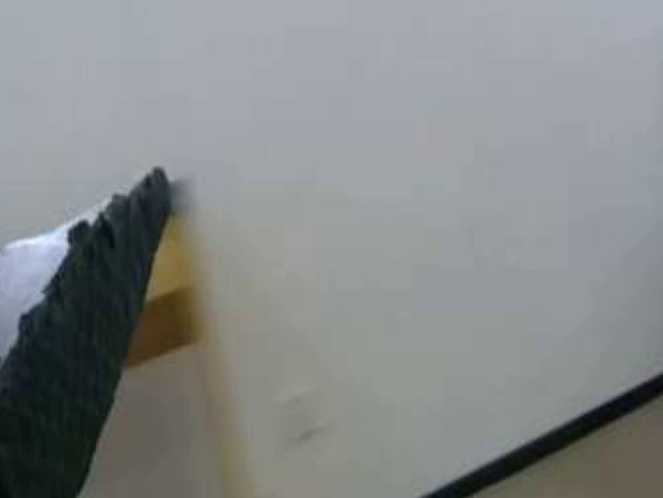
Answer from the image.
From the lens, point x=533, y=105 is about 1.88 metres away.
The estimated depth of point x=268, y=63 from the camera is 1.71 metres.
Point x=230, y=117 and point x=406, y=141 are 0.49 metres apart.
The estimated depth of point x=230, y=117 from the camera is 1.70 metres.
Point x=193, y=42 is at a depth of 1.67 metres.
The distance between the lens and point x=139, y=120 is 1.65 metres.
